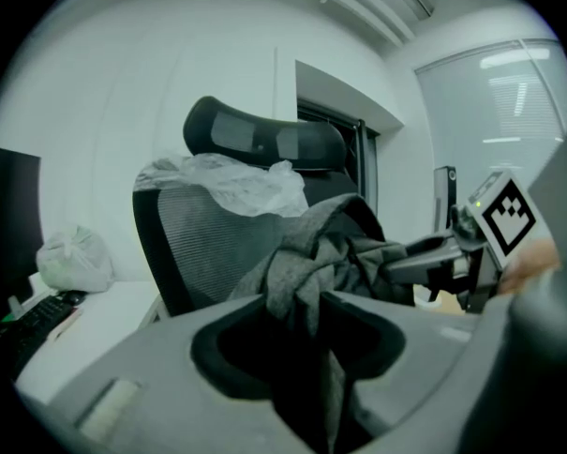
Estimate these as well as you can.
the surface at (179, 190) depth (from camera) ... 20 cm
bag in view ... True
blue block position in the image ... No blue block visible
